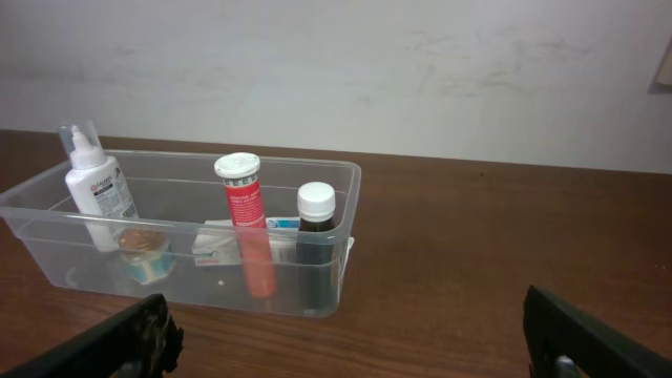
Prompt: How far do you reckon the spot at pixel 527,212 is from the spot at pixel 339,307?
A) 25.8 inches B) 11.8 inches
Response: B)

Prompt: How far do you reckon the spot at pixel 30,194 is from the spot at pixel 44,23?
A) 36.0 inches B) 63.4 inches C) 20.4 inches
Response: C)

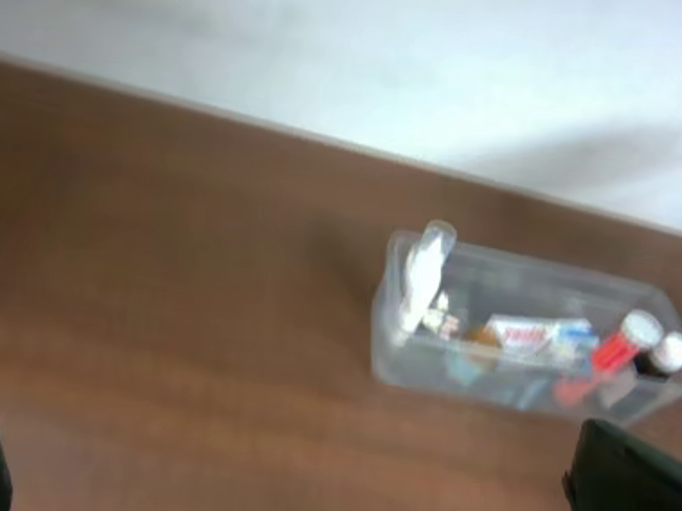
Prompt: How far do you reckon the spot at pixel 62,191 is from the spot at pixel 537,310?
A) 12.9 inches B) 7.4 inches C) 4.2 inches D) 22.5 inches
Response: D)

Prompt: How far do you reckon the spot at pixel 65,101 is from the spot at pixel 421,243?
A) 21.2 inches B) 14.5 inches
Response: A)

